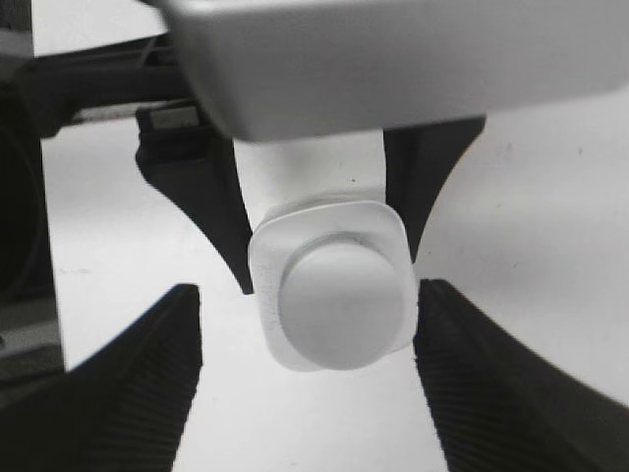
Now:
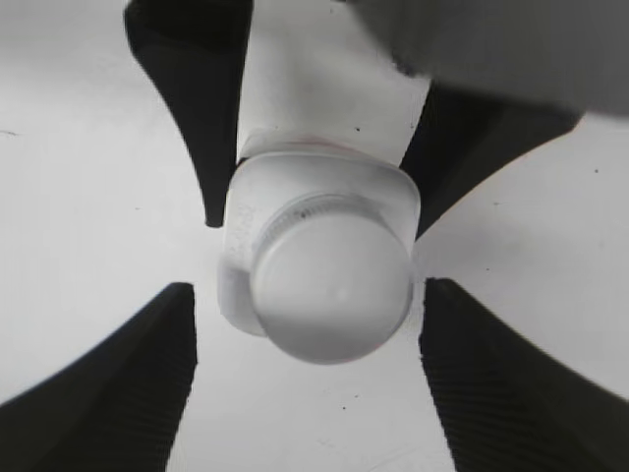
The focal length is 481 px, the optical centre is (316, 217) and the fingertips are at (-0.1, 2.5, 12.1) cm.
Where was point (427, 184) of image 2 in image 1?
[401, 206]
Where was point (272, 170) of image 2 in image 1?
[275, 233]
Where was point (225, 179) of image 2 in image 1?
[243, 252]
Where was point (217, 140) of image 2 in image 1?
[225, 224]
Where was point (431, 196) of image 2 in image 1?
[405, 213]
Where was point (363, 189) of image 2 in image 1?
[348, 226]
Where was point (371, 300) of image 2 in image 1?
[371, 305]
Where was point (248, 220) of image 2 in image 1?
[268, 277]
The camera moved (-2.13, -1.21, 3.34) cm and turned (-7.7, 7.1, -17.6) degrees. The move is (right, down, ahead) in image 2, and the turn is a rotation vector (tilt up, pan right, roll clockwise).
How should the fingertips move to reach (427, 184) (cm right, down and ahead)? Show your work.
Match in image 1: (401, 206)
Lens distortion: small
With the camera's turn undone = (401, 206) rotated by (7.7, -7.1, 17.6) degrees = (351, 159)
Disparity in x = 351 - 427 = -76 px
Pixels from centre = 351 - 316 = 35 px
Depth = (focal length × move right - pixels from centre × move ahead) / disparity = (481 × (-2.13) - 35 × 3.34) / (-76) = (-1024.53 - 116.9) / (-76) = -1141.43 / (-76) = 15.0 cm
Right of the camera = (x - centre x) × depth / focal length = (427 - 316) × 15.0 / 481 = 3.5 cm
Down from the camera = (y - centre y) × depth / focal length = (184 - 217) × 15.0 / 481 = -1.0 cm
Offset = (right, down, depth) - fingertips = (3.5, -1.0, 15.0) - (-0.1, 2.5, 12.1) = (3.6, -3.5, 2.9) cm
Between the fingers? no
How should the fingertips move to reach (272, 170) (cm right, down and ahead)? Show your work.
Match in image 1: (275, 233)
Lens distortion: small
With the camera's turn undone = (275, 233) rotated by (7.7, -7.1, 17.6) degrees = (221, 146)
Disparity in x = 221 - 272 = -51 px
Pixels from centre = 221 - 316 = -95 px
Depth = (focal length × move right - pixels from centre × move ahead) / disparity = (481 × (-2.13) - (-95) × 3.34) / (-51) = (-1024.53 - (-317.3)) / (-51) = -707.23 / (-51) = 13.9 cm
Right of the camera = (x - centre x) × depth / focal length = (272 - 316) × 13.9 / 481 = -1.3 cm
Down from the camera = (y - centre y) × depth / focal length = (170 - 217) × 13.9 / 481 = -1.4 cm
Offset = (right, down, depth) - fingertips = (-1.3, -1.4, 13.9) - (-0.1, 2.5, 12.1) = (-1.2, -3.9, 1.8) cm
Between the fingers? no
